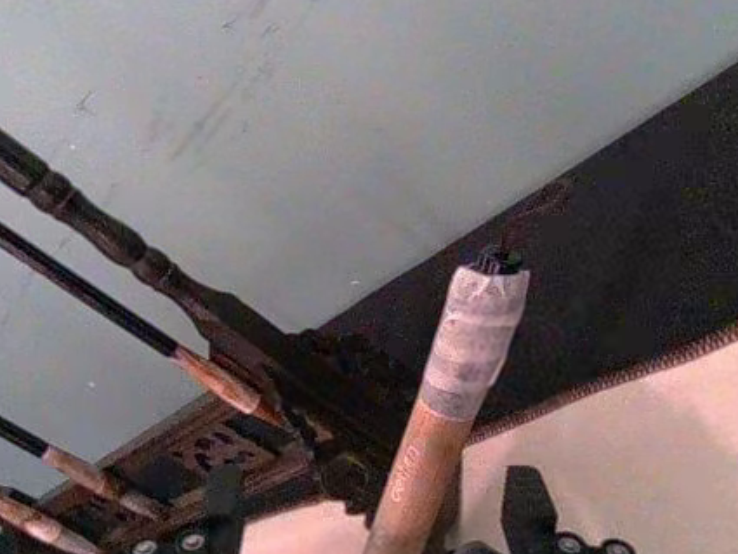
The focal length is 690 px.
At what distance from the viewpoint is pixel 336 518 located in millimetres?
345

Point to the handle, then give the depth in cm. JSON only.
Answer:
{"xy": [421, 443], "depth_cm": 14.7}

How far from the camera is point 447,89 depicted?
14.27 inches

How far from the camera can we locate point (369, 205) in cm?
42.4

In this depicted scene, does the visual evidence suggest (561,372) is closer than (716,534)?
No

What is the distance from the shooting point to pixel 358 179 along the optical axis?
41.1 centimetres

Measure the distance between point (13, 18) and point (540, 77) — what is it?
286mm

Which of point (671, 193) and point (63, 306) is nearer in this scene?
point (671, 193)

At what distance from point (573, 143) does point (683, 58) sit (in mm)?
67

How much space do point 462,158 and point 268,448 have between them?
0.20 metres

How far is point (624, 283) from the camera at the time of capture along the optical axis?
11.67 inches

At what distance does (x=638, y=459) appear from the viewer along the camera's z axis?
0.24 m

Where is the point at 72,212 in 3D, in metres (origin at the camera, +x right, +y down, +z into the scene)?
(-0.096, -0.021, 0.216)

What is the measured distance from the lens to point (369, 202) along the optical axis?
422 millimetres

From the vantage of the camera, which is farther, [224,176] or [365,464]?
[224,176]

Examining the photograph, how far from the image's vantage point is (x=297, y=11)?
34.3 centimetres

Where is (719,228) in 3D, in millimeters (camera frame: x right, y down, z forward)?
(139, -19, 275)

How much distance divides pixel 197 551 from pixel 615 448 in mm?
166
